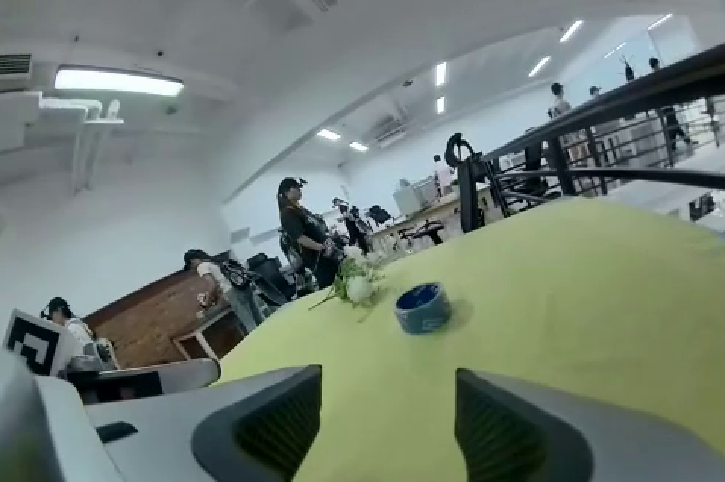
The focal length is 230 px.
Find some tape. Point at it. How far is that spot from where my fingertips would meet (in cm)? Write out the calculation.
Where the fingertips would meet: at (368, 369), depth ≈ 10.7 cm
Tape: at (422, 309), depth ≈ 32.7 cm
Ahead = object depth − fingertip depth = 32.7 − 10.7 = 22.0 cm
Right of the fingertips ≈ 6.5 cm
Down from the fingertips ≈ 1.7 cm
Distance = √(ahead² + right² + down²) = √(22.0² + 6.5² + 1.7²) = 23.0 cm
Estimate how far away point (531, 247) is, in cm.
42.4
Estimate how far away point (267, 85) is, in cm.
224.3
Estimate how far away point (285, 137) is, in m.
2.438
